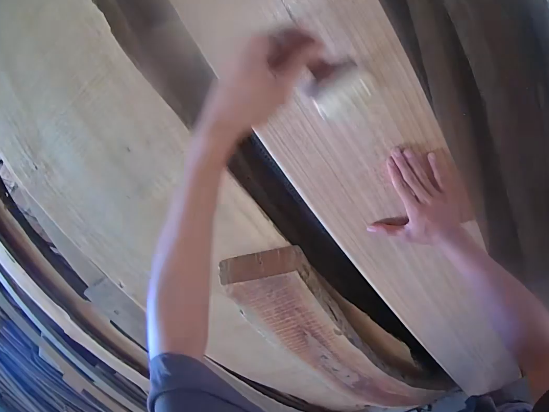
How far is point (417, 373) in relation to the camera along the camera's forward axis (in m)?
0.98

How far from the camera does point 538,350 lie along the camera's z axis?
0.828ft

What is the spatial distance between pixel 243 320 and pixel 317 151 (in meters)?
0.43

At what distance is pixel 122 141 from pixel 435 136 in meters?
0.51

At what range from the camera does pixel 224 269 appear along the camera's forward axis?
2.086 feet

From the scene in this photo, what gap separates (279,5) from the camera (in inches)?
13.79

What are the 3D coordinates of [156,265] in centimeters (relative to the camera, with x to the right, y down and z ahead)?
(-12.2, 6.1, 30.8)

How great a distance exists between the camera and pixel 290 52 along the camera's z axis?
27.6 cm

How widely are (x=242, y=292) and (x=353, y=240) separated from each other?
240 millimetres

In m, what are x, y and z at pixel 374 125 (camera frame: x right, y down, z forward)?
(0.138, -0.113, 0.424)

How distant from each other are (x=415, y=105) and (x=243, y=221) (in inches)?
13.97

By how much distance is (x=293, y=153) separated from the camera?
46.2 cm

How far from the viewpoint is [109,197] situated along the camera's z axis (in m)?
0.58

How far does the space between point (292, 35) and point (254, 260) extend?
0.44 metres

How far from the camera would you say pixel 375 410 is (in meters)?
1.26

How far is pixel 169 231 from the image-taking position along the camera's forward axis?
30.1cm

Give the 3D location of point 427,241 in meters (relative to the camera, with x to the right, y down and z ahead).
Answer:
(0.240, 0.061, 0.471)
